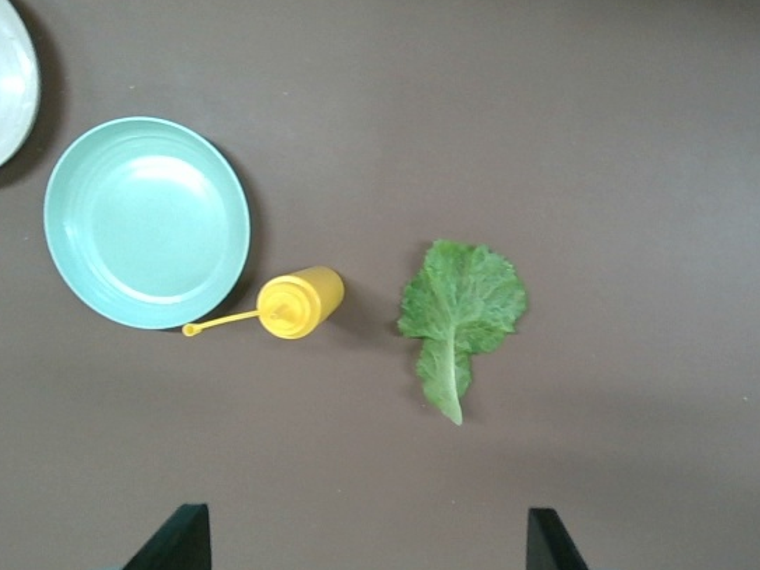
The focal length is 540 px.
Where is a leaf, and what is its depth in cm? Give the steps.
Position in the image: (466, 296)
Opposite edges: (420, 378), (492, 252)
Apparent size = sqrt((492 - 420)^2 + (378 - 252)^2) = 145 px
Real size ≈ 14.1 cm
Depth = focal length * real size / apparent size = 540 * 14.1 / 145 = 52.5 cm
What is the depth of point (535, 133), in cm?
50.8
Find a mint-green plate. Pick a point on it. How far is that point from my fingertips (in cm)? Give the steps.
Where the fingertips would meet: at (373, 520), depth ≈ 16.4 cm
Mint-green plate: at (146, 205), depth ≈ 52.7 cm
Ahead = object depth - fingertip depth = 52.7 - 16.4 = 36.3 cm
Right of the fingertips ≈ -24.7 cm
Down from the fingertips ≈ -17.5 cm
Total distance = sqrt(ahead^2 + right^2 + down^2) = sqrt(36.3^2 + (-24.7)^2 + (-17.5)^2) = 47.3 cm
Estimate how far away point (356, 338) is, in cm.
54.6
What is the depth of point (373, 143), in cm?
51.5
